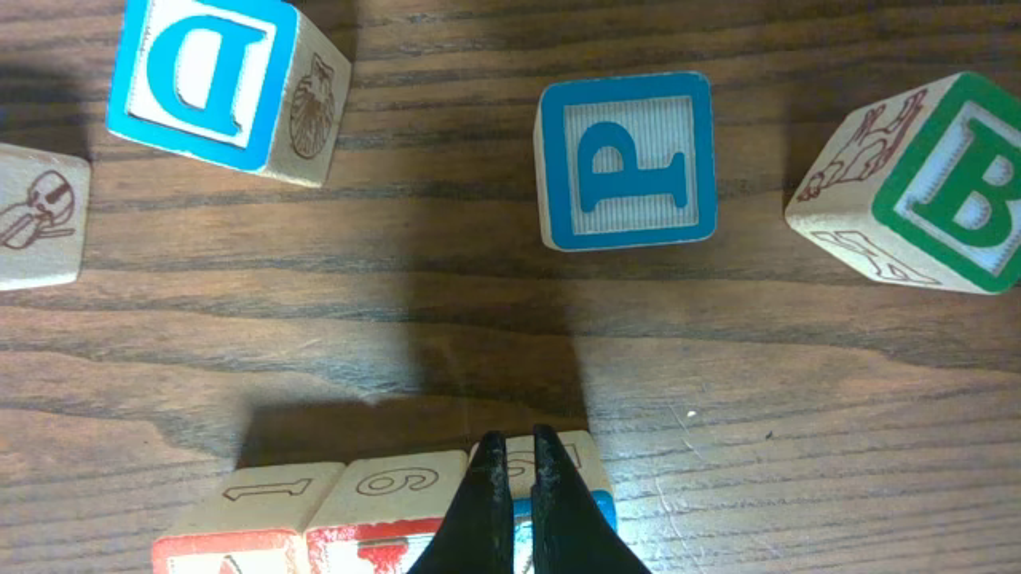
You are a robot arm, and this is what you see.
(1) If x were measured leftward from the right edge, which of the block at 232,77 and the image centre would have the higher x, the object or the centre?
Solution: the object
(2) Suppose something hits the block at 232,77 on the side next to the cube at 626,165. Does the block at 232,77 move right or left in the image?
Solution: left
